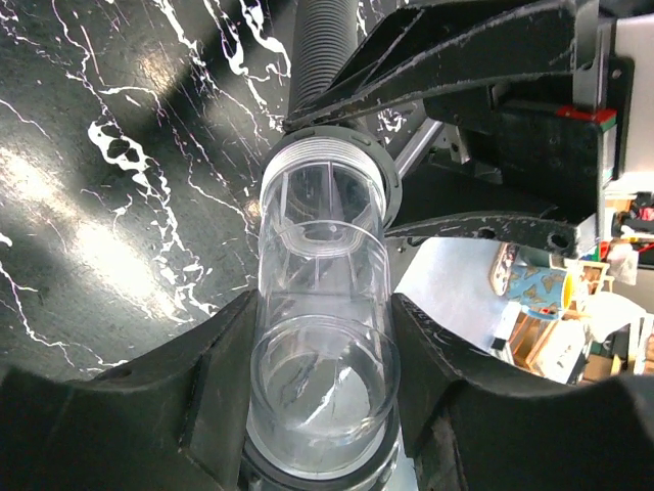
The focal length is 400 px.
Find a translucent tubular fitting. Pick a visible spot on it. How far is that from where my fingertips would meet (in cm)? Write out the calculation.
Where the fingertips would meet: at (323, 301), depth ≈ 14.9 cm
Translucent tubular fitting: at (325, 360), depth ≈ 11.1 cm
Forward = object depth - fingertip depth = 11.1 - 14.9 = -3.8 cm
Right of the fingertips ≈ 0.1 cm
Down from the fingertips ≈ 1.2 cm
Total distance = √(forward² + right² + down²) = √((-3.8)² + 0.1² + 1.2²) = 4.0 cm
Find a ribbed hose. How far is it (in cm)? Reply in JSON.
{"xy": [325, 23], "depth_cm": 22.4}
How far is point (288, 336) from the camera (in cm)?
11.2
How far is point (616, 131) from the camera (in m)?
0.15
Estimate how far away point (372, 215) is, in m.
0.15
